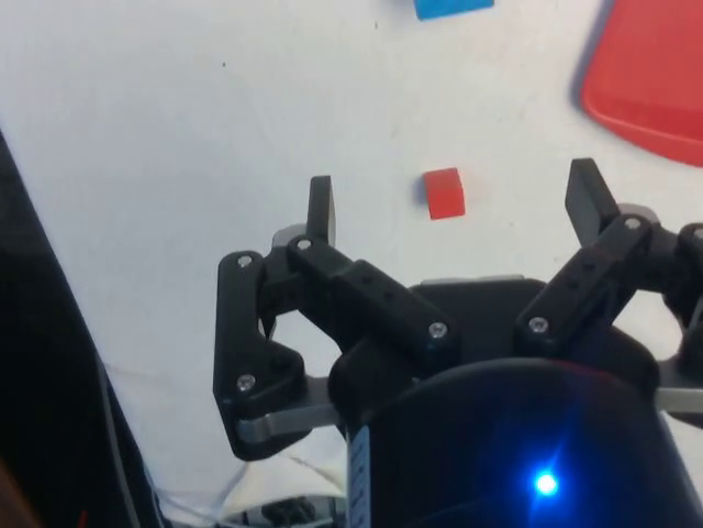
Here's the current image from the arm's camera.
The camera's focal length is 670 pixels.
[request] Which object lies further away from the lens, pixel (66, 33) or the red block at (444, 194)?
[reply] red block at (444, 194)
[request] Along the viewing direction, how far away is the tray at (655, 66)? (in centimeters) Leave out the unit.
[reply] 49.6
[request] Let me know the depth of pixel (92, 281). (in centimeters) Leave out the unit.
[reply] 62.3
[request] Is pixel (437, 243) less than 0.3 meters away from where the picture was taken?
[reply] nope
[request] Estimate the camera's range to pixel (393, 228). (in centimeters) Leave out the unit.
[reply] 59.4
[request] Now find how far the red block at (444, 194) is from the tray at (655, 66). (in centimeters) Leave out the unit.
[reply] 17.9
